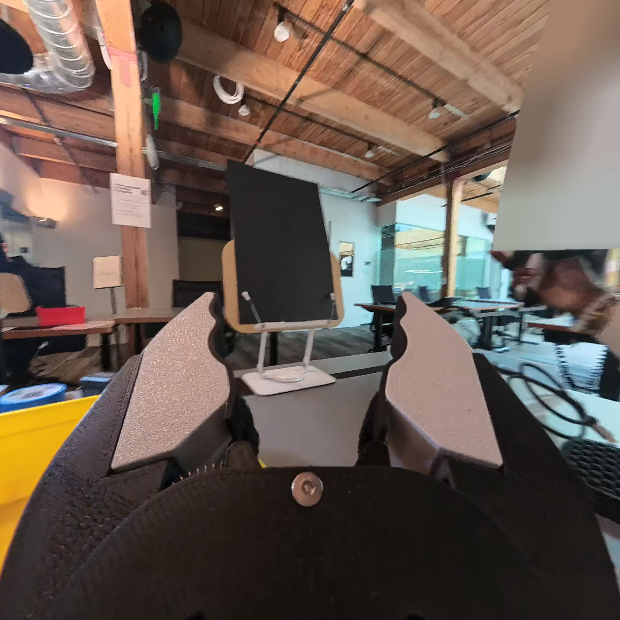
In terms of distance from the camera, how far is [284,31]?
2336 mm

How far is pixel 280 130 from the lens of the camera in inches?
165.48

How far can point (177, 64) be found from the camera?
298.3cm

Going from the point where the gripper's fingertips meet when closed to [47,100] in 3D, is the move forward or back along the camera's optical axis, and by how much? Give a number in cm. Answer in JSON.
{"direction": "forward", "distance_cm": 318.4}

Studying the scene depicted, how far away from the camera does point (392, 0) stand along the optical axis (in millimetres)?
2152

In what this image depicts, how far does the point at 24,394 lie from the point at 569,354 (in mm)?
3734

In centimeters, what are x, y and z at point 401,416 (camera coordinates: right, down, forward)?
(2.3, 2.7, 6.6)

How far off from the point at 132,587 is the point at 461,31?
400.3 centimetres

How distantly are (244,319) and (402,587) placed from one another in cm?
60.2

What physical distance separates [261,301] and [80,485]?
23.43 inches

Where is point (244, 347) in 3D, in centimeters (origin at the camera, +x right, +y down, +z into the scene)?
(-100.4, 58.2, 399.2)

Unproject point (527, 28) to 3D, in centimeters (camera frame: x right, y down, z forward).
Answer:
(208.6, -269.2, 249.1)

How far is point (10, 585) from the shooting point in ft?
0.137

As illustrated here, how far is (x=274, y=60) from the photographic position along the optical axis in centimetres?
290.2

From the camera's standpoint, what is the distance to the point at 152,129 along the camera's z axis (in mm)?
4144

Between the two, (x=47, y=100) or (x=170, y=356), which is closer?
(x=170, y=356)

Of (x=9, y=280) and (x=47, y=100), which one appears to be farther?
(x=47, y=100)

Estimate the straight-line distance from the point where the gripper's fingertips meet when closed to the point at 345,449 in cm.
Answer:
35.9

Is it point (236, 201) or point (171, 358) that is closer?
point (171, 358)

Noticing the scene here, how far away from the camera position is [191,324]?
100 mm

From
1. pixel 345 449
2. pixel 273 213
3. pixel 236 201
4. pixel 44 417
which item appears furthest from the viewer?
pixel 273 213

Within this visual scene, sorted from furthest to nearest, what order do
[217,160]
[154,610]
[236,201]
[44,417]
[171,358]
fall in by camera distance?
[217,160] > [236,201] > [44,417] > [171,358] > [154,610]

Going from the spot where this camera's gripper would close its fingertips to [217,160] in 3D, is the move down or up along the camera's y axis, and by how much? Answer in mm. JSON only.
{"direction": "up", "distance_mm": 2849}

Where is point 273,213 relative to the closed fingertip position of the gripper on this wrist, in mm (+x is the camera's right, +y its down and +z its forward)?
(-100, -256, 571)

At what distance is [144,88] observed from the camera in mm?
2804

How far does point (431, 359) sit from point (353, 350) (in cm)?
397.9

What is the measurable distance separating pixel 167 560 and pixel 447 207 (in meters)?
5.679
